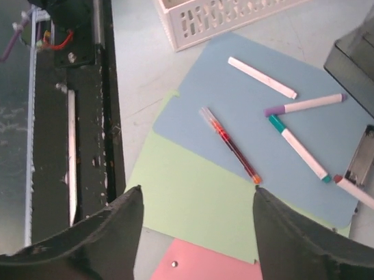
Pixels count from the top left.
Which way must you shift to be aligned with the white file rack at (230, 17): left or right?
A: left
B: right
B
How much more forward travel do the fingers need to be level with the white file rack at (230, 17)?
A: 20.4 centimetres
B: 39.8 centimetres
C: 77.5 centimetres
B
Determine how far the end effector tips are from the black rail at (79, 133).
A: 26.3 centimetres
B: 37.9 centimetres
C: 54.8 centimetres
B
